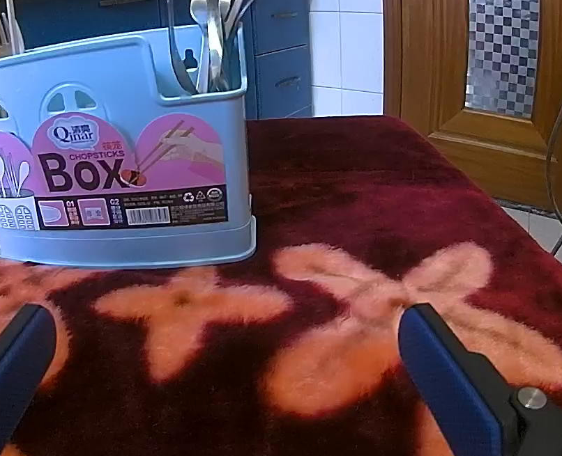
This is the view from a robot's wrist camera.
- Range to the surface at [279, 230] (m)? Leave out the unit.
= 0.299
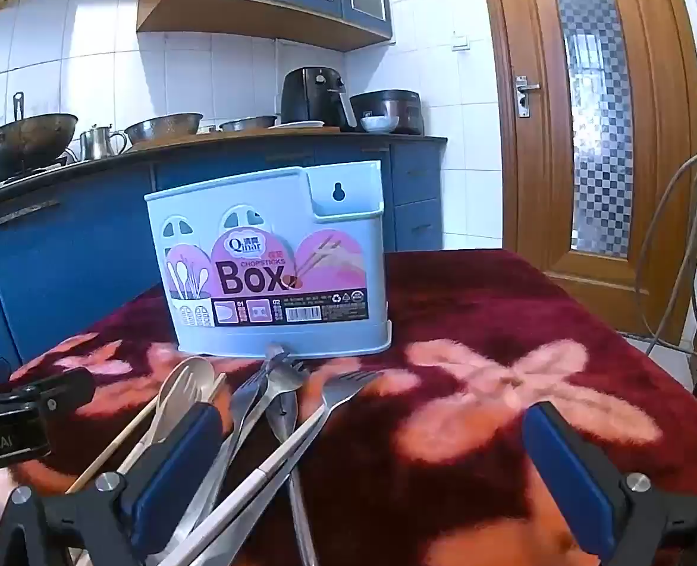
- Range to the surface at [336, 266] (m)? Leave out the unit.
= 0.258
